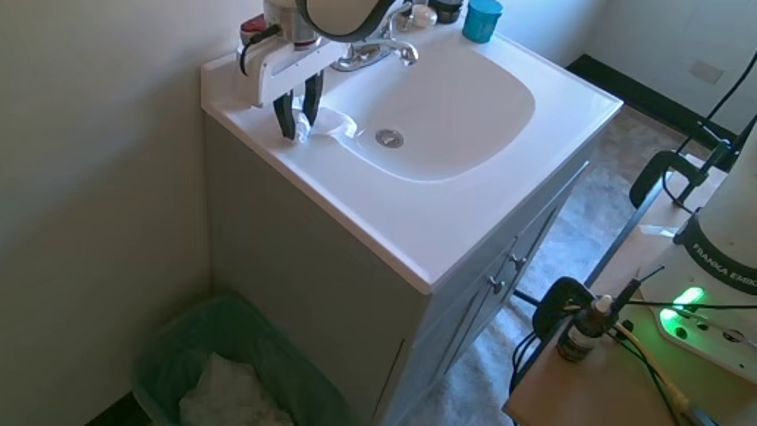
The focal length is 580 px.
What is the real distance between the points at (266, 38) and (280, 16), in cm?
3.3
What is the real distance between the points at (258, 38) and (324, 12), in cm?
14.7
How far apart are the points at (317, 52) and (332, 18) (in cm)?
20.6
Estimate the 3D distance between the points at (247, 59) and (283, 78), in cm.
6.8
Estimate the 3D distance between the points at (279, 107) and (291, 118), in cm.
2.6
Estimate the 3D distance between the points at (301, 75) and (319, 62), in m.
0.038
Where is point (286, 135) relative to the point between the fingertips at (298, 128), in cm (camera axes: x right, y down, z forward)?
-1.5, 1.2, -2.5
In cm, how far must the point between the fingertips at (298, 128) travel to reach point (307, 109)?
3.3
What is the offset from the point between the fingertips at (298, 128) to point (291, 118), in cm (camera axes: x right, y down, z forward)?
-0.7, -1.3, -4.9
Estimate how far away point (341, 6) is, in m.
0.598
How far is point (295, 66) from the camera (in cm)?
78.5
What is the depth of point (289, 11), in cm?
71.8
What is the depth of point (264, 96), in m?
0.759
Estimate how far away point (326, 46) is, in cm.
82.2
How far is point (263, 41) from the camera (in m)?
0.736
